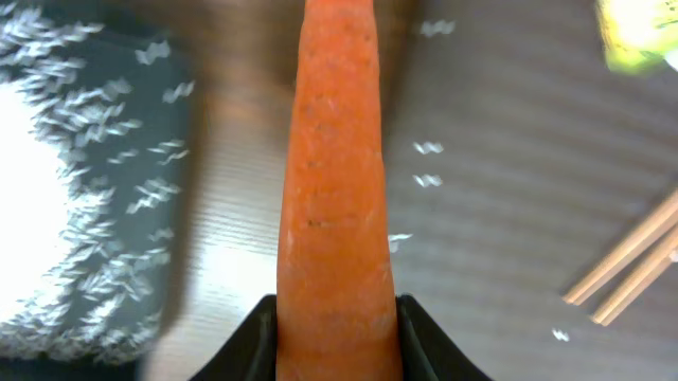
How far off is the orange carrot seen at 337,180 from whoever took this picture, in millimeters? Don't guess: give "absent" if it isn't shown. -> approx. 73 millimetres
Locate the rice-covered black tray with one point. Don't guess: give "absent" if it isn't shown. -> 117,116
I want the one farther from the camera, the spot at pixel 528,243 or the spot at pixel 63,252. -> the spot at pixel 528,243
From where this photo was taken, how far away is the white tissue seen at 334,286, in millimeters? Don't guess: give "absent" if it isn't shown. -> absent
